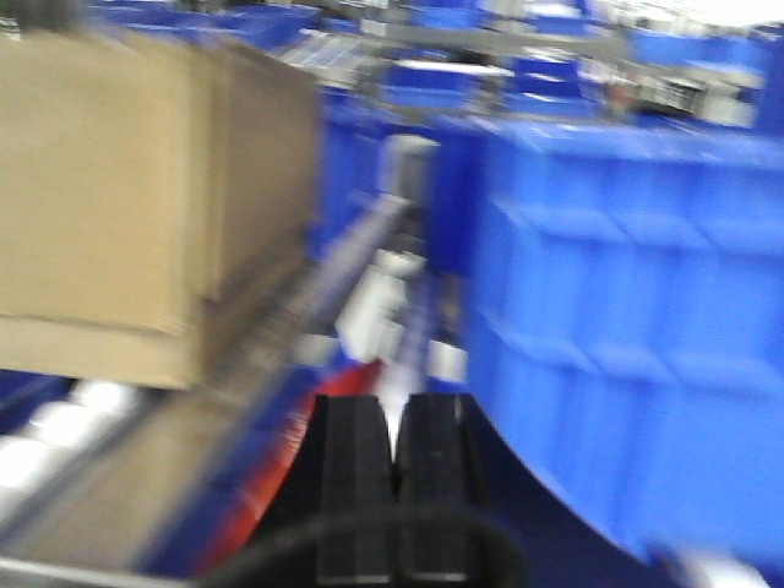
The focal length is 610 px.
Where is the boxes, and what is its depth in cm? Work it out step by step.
Location: (136, 197)
Endpoints: (160, 39), (160, 386)
Size in the image = 386 - 39 = 347 px
True size ~ 19.0 cm
Distance from the camera = focal length * true size / size in the image = 610 * 19.0 / 347 = 33.4 cm
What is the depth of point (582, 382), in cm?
23.8
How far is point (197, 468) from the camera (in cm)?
29.7
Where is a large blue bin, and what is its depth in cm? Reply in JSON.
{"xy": [637, 295], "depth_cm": 22.6}
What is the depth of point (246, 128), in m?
0.39
